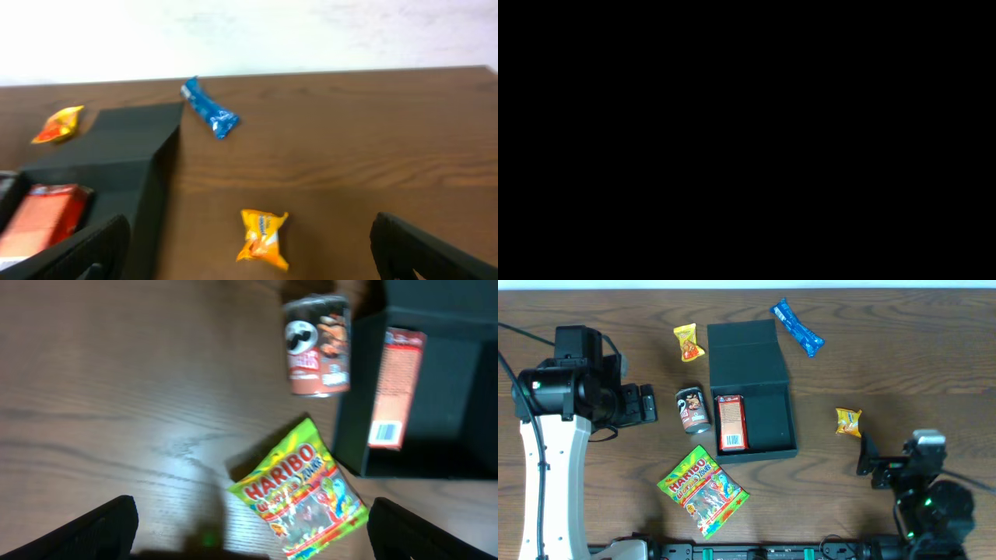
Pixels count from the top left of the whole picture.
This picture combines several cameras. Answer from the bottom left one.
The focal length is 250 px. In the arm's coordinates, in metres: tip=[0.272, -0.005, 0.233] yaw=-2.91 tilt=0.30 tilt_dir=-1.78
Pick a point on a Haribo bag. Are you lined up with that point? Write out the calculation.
Haribo bag: at (299, 493)
Spot straight below the gripper: (226, 411)
Error right in the picture ≈ 0.098 m
Error up in the picture ≈ -0.109 m
Picture right, in the arm's axes = (cos(yaw), sin(yaw)) = (cos(-2.91), sin(-2.91)) = (-0.973, -0.230)
Picture up, in the arm's axes = (-sin(yaw), cos(yaw)) = (0.230, -0.973)
Move = error right * picture right + error up * picture up = 0.098 * (-0.973, -0.230) + (-0.109) * (0.230, -0.973) = (-0.120, 0.084) m
New position = tip + move = (0.272, -0.005) + (-0.120, 0.084) = (0.152, 0.079) m
Distance to move = sqrt((-0.120)^2 + 0.084^2) = 0.146 m
Lined up (within 0.02 m)? 0.146 >= 0.02, so no
